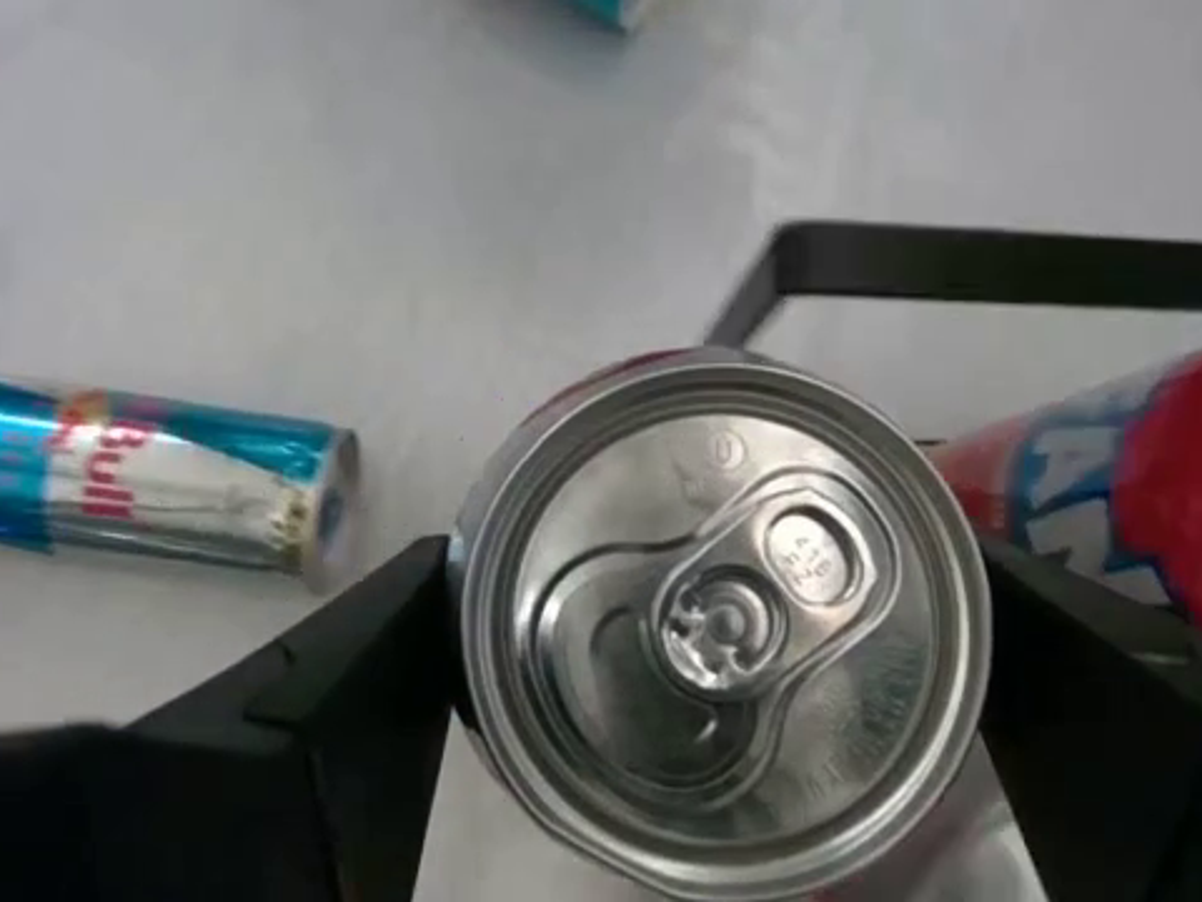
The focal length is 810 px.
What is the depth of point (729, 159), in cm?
31.7
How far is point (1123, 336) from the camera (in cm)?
32.5
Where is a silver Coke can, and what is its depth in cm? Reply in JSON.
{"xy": [719, 575], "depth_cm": 8.7}
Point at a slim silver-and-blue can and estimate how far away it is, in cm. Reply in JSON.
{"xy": [41, 467], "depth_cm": 21.5}
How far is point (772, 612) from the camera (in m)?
0.086
